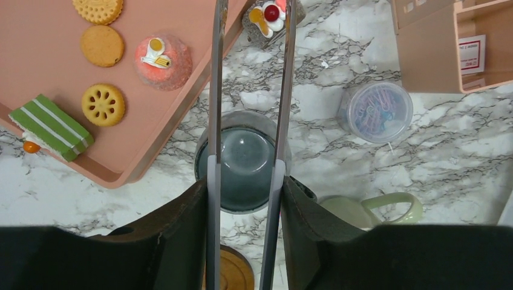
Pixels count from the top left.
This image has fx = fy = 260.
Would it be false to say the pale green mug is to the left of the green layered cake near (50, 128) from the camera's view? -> Yes
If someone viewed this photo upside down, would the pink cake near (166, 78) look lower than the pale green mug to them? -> Yes
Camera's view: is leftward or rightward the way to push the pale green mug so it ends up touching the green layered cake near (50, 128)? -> Leftward
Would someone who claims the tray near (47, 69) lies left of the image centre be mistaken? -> No
